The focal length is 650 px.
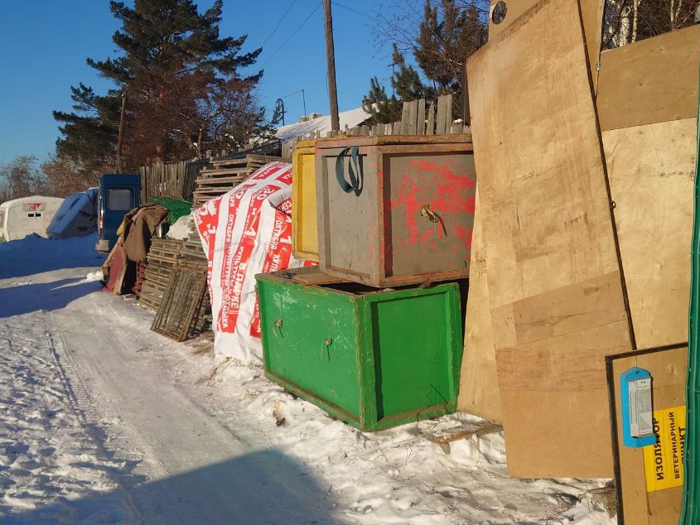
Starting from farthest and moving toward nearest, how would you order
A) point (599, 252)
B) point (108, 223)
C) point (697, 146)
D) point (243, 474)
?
1. point (108, 223)
2. point (243, 474)
3. point (599, 252)
4. point (697, 146)

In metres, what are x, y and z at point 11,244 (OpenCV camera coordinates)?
(-10.99, -0.58, 20.68)

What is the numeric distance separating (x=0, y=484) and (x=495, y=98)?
4.14 metres

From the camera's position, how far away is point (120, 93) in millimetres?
28682

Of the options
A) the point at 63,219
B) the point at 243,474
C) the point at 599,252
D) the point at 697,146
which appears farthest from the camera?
the point at 63,219

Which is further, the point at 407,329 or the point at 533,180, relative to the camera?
the point at 407,329

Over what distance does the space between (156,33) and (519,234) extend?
87.6 feet

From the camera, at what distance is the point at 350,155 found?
4.80m

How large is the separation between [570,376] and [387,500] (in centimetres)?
130

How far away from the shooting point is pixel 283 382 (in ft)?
19.1

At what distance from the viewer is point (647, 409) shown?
3067 millimetres

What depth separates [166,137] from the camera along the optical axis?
25.8 metres

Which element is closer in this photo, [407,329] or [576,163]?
[576,163]

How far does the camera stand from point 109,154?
30907 millimetres

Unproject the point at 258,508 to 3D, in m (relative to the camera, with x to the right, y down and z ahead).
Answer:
(-0.56, 1.51, 3.98)

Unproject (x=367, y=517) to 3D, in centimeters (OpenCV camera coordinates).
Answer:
(10, 147, 378)

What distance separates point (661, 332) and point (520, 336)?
81 cm

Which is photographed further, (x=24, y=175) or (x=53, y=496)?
(x=24, y=175)

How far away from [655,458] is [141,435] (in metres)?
3.83

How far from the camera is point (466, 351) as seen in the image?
485 centimetres

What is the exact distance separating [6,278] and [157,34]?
16221 millimetres

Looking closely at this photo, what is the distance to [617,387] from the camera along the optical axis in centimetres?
308

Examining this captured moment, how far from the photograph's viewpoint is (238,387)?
20.9 feet
